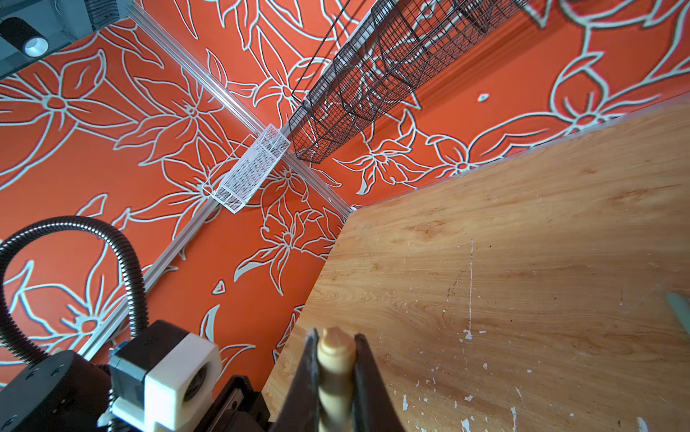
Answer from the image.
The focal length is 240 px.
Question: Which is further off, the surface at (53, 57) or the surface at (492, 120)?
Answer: the surface at (53, 57)

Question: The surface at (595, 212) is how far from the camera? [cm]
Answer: 34 cm from the camera.

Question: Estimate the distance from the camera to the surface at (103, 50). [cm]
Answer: I'd estimate 69 cm.

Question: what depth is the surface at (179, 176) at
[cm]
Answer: It's roughly 73 cm from the lens.

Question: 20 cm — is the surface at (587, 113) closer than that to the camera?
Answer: No.

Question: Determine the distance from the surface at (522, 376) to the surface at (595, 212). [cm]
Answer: Estimated: 24 cm.

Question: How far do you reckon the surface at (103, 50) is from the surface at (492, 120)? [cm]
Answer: That's roughly 104 cm.

